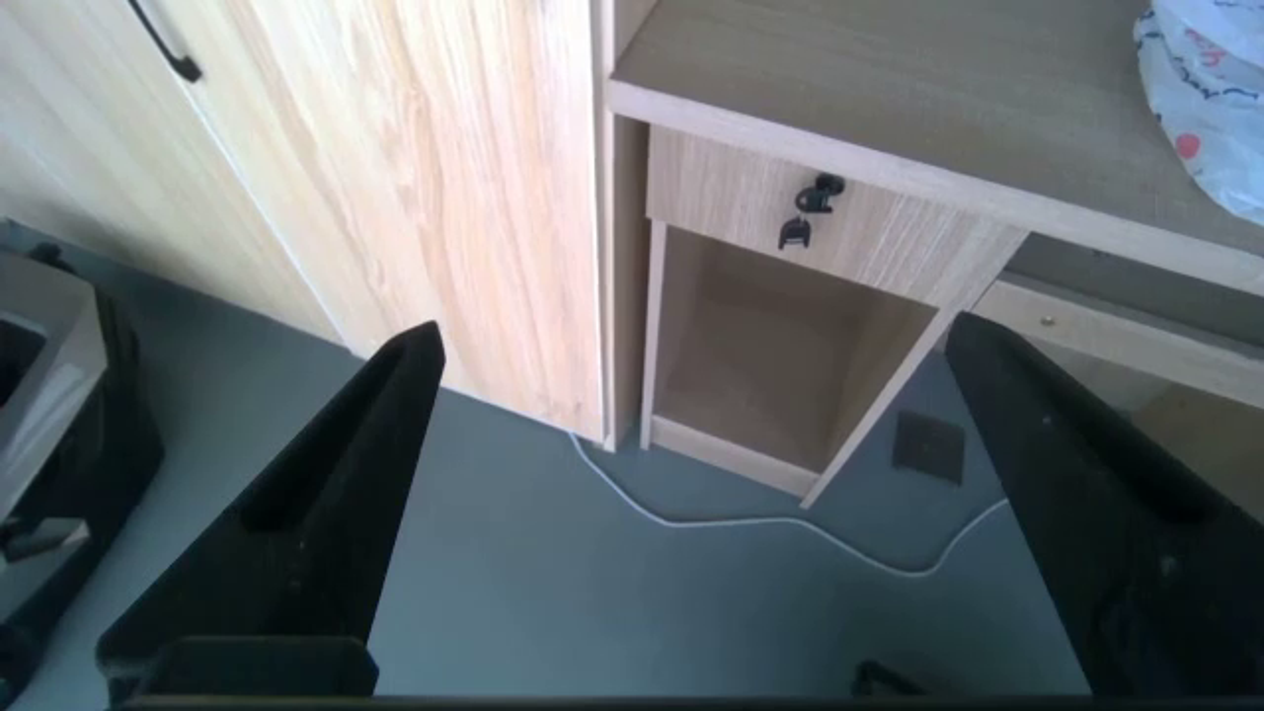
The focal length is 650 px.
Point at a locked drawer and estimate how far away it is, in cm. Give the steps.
Location: (897, 243)
Edges: (650, 171), (995, 272)
Span in pixels = sqrt((995 - 650)**2 + (272 - 171)**2) = 359 px
Actual span ~ 28.2 cm
Depth = focal length * actual span / span in pixels = 650 * 28.2 / 359 = 51.1 cm
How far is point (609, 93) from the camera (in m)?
0.47
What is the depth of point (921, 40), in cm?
50.2
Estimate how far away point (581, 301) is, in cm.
67.9
